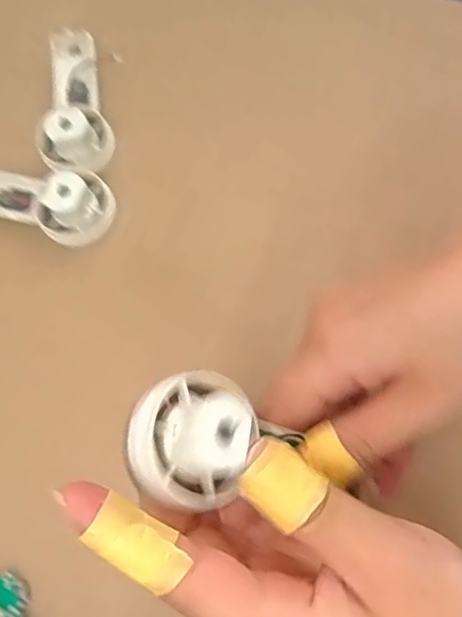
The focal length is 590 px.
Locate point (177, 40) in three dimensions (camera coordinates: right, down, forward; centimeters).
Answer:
(-3.3, -16.7, 35.3)

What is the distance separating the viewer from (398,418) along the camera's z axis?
0.647ft

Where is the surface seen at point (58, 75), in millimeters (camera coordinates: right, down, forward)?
(-103, -139, 346)

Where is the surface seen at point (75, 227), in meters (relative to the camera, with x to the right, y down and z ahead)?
(-0.080, -0.043, 0.307)

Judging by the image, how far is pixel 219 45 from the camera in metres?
0.35

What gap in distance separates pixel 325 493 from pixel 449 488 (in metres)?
0.11

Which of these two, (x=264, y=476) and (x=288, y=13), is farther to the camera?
(x=288, y=13)

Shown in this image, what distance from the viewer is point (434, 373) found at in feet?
0.63

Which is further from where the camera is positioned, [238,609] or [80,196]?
[80,196]

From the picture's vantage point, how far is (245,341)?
0.28 metres

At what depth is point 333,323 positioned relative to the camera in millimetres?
204

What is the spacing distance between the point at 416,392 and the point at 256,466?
0.06m

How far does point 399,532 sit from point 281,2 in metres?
0.31

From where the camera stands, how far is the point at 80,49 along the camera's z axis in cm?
34.6

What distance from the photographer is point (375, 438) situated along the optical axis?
200mm

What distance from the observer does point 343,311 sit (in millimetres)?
206

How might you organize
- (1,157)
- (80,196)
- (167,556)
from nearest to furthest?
(167,556) → (80,196) → (1,157)

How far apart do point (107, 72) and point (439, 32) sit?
0.20 metres

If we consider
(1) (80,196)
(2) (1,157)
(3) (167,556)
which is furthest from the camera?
(2) (1,157)

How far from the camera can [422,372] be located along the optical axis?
194 mm

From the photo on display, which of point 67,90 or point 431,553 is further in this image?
point 67,90

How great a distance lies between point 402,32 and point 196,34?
0.13 m

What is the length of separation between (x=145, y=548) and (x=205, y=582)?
0.02 metres
